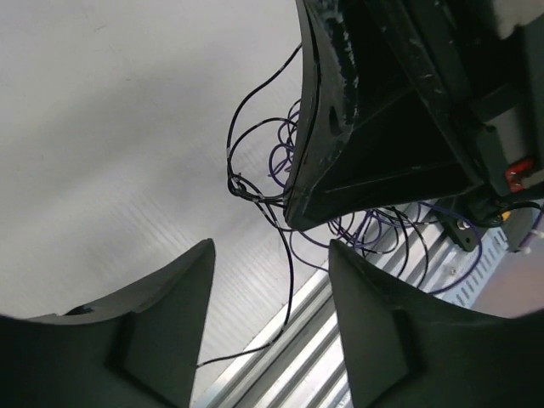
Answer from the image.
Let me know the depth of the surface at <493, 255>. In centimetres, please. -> 40.4
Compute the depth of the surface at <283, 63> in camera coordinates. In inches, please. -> 12.4
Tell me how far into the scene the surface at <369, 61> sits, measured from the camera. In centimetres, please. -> 7.8
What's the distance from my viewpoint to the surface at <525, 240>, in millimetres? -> 430
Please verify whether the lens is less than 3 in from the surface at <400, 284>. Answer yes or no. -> No.
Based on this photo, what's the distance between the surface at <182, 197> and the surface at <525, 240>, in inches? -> 17.6
